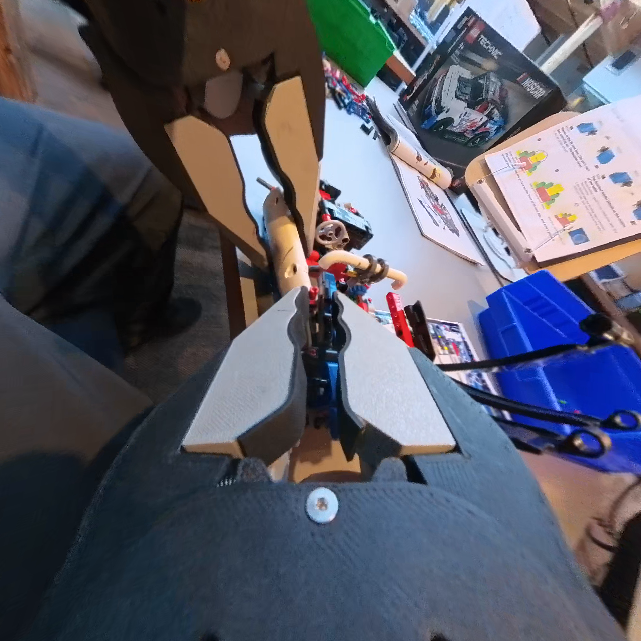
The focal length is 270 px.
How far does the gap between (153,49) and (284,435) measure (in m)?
0.149

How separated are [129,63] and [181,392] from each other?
0.126 m

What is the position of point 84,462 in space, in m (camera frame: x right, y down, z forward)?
(-0.162, 0.097, 0.184)

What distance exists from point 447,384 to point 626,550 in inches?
16.87

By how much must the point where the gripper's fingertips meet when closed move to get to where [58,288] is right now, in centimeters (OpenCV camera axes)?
(-28.7, -2.1, 14.2)

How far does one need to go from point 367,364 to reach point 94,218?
37.1cm

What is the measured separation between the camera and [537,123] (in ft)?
1.921

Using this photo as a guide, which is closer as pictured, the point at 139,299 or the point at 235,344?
the point at 235,344

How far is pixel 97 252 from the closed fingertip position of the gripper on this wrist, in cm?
31.9

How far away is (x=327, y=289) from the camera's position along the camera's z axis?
0.538 ft

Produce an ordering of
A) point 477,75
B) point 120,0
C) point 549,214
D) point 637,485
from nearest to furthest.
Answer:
point 120,0 < point 637,485 < point 549,214 < point 477,75

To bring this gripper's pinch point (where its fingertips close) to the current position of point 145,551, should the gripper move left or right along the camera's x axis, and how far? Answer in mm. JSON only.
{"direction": "left", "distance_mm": 28}

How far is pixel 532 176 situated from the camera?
566mm

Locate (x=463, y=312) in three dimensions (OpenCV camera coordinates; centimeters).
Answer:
(21.2, -1.1, 39.9)

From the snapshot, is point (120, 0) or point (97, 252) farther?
point (97, 252)

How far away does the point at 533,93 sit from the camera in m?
0.596

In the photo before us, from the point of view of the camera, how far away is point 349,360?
0.089 metres

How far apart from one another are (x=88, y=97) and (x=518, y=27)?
12.271 feet

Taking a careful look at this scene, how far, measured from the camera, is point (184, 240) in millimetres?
997

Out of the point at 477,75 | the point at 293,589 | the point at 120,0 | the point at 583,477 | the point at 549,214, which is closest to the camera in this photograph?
the point at 293,589

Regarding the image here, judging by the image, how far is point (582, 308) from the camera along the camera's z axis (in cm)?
41.0

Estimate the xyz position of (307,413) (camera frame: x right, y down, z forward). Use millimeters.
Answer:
(-8, 55, 160)

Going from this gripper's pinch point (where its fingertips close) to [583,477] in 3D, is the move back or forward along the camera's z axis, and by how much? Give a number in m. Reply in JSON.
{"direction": "forward", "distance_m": 0.208}

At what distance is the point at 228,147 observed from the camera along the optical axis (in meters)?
0.135

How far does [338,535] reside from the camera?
0.046 meters

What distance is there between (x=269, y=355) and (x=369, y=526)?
0.057 metres

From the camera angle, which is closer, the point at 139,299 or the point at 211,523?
the point at 211,523
